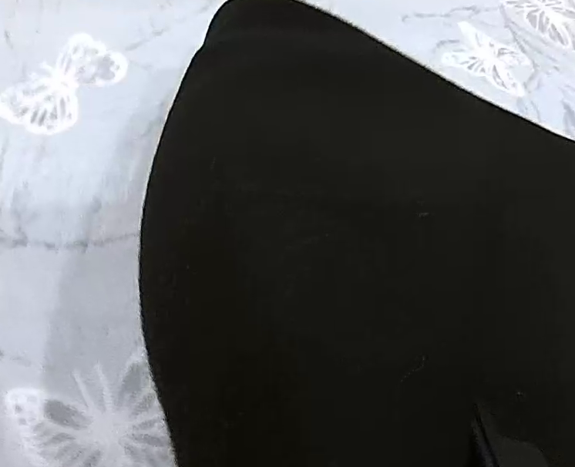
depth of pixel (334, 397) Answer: About 4.2 inches.
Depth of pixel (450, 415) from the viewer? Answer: Approximately 4.3 inches.
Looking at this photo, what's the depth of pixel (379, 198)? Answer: Depth: 5.8 inches.
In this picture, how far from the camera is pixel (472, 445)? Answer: 4.0 inches from the camera.
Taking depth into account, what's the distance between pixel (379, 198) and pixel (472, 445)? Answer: Straight line: 3.1 inches.
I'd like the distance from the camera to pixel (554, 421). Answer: It's about 4.7 inches away.
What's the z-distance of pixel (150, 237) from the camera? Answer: About 5.4 inches from the camera.
